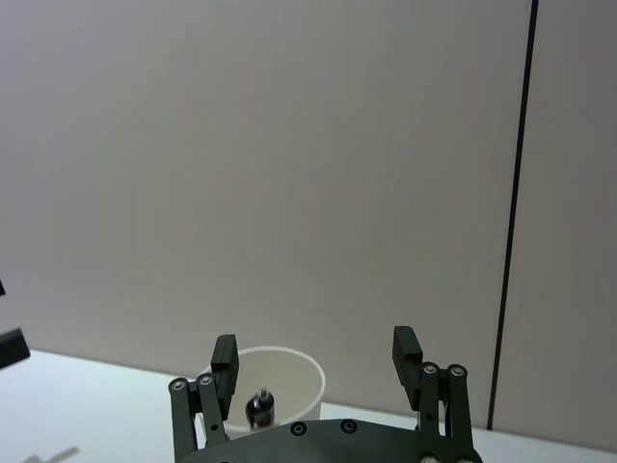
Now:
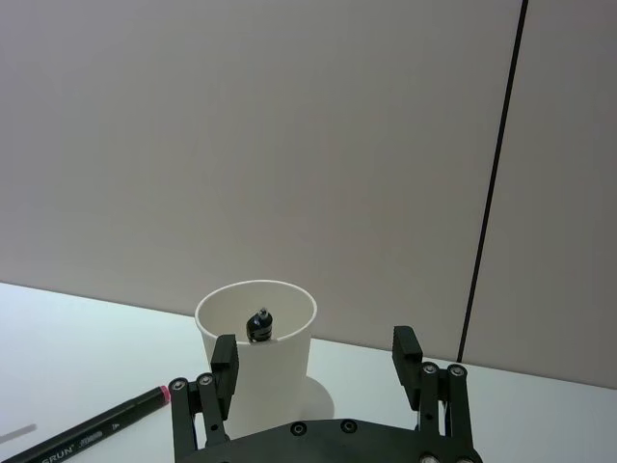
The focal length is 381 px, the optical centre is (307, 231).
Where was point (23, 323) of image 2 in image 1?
[24, 389]
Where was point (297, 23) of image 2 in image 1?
[300, 78]
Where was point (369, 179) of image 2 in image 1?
[381, 232]
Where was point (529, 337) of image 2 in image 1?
[570, 400]
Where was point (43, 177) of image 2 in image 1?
[51, 236]
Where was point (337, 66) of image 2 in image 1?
[342, 118]
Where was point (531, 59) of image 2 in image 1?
[545, 103]
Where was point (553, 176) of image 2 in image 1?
[581, 223]
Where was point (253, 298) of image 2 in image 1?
[259, 366]
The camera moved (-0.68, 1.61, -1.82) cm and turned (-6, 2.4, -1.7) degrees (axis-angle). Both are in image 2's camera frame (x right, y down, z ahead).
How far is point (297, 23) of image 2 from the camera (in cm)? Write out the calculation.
Match in image 1: (300, 78)
Lens distortion: small
Corrected for the turn = (300, 78) rotated by (6, -2.4, 1.7) degrees = (289, 29)
Disparity in x = 289 - 297 = -8 px, too small to triangulate
Depth by eye ≈ 33.0 cm
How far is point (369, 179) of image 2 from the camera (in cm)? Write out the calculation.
Match in image 1: (381, 232)
Lens distortion: small
Corrected for the turn = (381, 232) rotated by (6, -2.4, 1.7) degrees = (365, 194)
Disparity in y = 194 - 179 = 15 px
Pixels from centre = 194 - 231 = -37 px
Depth = (focal length * move down - pixels from centre * move ahead) / disparity = (381 * 1.61 - (-37) * (-1.82)) / 15 = (613.41 - 67.34) / 15 = 546.07 / 15 = 36.4 cm
